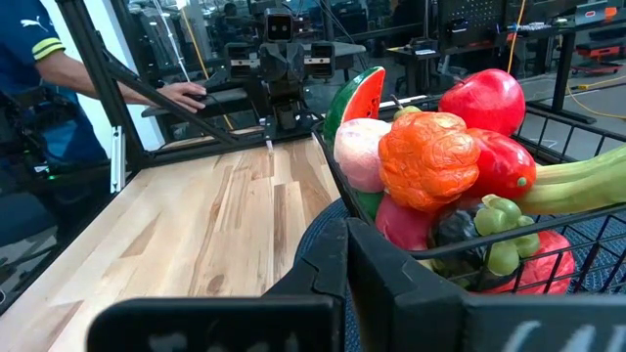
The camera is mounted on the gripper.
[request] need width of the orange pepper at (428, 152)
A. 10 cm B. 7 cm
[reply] B
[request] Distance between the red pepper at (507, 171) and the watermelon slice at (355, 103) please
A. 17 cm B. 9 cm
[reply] A
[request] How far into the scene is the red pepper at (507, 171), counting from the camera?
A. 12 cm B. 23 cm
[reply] B
